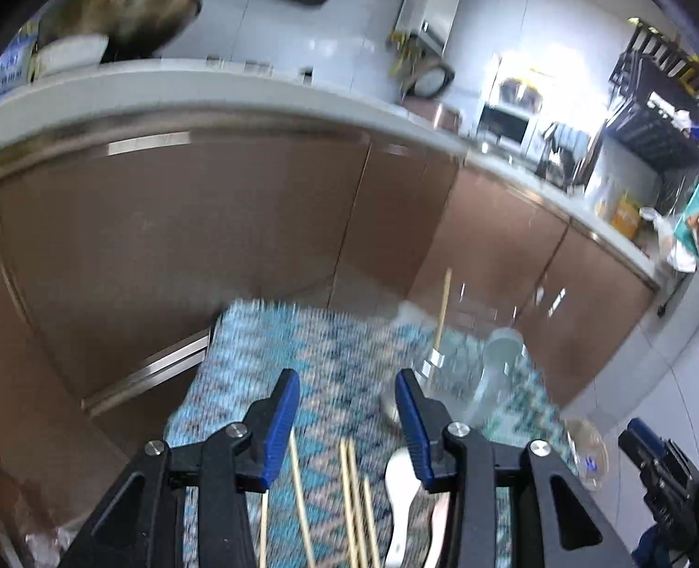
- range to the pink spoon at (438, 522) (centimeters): 21
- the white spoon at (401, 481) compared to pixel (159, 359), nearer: white spoon at (401, 481)
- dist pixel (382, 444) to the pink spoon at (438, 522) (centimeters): 12
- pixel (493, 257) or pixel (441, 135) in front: pixel (441, 135)
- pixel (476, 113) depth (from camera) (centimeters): 123
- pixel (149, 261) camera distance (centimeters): 27
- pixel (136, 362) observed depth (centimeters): 31
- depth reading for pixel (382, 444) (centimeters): 29
